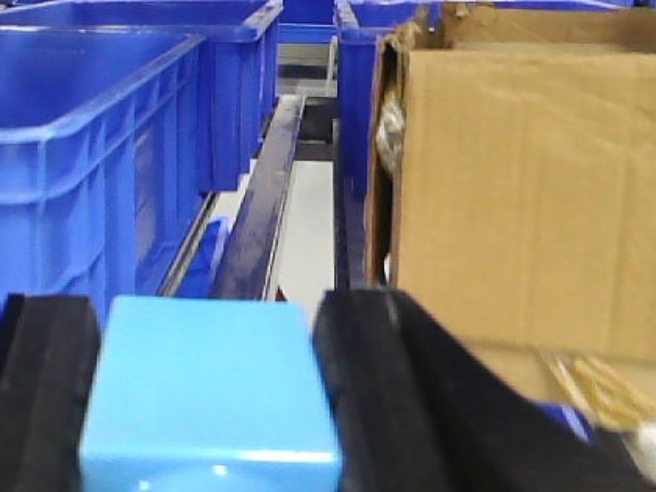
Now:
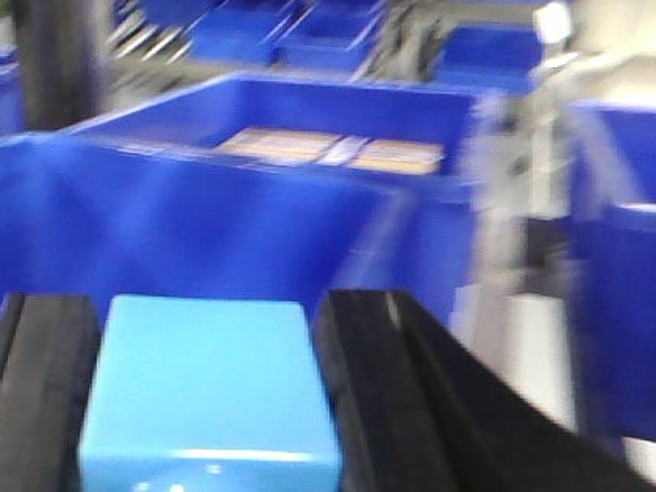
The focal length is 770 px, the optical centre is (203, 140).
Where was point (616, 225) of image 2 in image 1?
[351, 47]
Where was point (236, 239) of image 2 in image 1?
[81, 92]
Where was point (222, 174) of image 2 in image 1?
[63, 41]
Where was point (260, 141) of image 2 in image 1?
hidden
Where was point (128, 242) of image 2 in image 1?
out of view
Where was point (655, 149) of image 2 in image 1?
hidden
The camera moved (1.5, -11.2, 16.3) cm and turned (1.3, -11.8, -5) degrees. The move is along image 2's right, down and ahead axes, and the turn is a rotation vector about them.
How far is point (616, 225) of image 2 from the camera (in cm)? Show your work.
In image 1: (351, 47)
Lens distortion: small
Corrected for the turn = (351, 47) rotated by (-1.3, 11.8, 5) degrees = (532, 81)
Shift in y = 81 - 225 = -144 px
Pixels from centre = 81 - 140 = -59 px
Depth = (focal length × move down - pixels from centre × move ahead) / shift = (770 × (-11.2) - (-59) × 16.3) / (-144) = (-8624 - (-961.7)) / (-144) = -7662.3 / (-144) = 53.2 cm
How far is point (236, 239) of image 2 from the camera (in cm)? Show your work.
In image 1: (81, 92)
Lens distortion: small
Corrected for the turn = (81, 92) rotated by (-1.3, 11.8, 5) degrees = (244, 107)
Shift in y = 107 - 239 = -132 px
Pixels from centre = 107 - 140 = -33 px
Depth = (focal length × move down - pixels from centre × move ahead) / shift = (770 × (-11.2) - (-33) × 16.3) / (-132) = (-8624 - (-537.9)) / (-132) = -8086.1 / (-132) = 61.3 cm
